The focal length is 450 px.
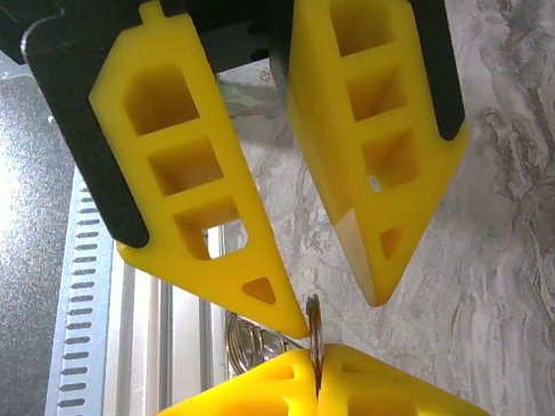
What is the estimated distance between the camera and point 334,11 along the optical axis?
77 mm

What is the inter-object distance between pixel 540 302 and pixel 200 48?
0.373 m

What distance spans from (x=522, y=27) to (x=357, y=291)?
1.230 feet

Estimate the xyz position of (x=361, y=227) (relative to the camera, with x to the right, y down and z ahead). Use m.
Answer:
(0.016, 0.004, 0.082)

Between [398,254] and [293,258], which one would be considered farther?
[293,258]

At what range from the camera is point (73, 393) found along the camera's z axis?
332 mm

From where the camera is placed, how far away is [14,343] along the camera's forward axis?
1.145ft

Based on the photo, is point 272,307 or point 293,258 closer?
point 272,307

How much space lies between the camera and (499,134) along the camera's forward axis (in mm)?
423

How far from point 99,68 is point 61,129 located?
0.038ft

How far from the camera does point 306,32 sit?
7.8cm

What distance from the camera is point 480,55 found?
0.469 m

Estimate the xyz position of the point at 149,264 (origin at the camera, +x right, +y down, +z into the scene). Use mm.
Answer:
(-22, 10, 79)

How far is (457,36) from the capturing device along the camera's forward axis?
1.578 ft

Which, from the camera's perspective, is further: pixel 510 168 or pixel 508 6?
pixel 508 6

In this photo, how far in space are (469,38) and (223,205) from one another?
496mm

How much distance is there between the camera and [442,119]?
81mm

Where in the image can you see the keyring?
[313, 322]
